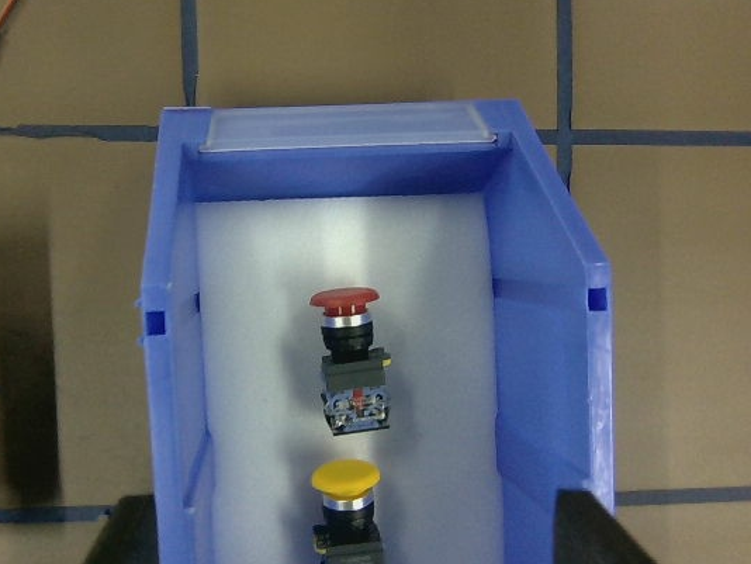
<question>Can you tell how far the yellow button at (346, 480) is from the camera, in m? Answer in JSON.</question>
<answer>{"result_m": 0.362}</answer>
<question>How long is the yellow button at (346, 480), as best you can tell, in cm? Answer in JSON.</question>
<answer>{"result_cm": 3.8}</answer>
